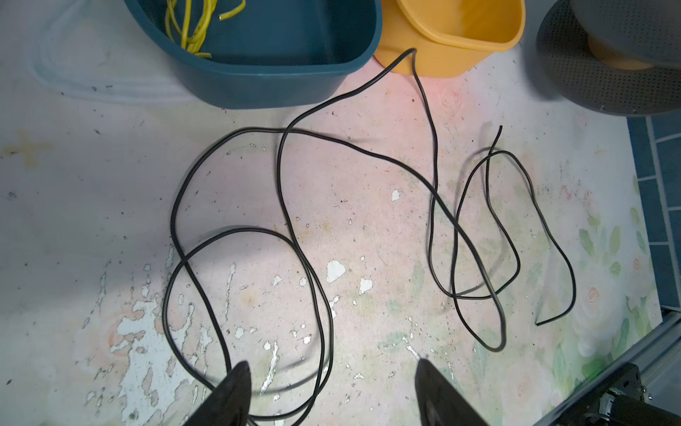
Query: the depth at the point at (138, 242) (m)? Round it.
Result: About 0.18 m.
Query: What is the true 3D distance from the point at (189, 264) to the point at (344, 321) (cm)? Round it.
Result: About 14 cm.
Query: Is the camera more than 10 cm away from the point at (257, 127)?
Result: Yep.
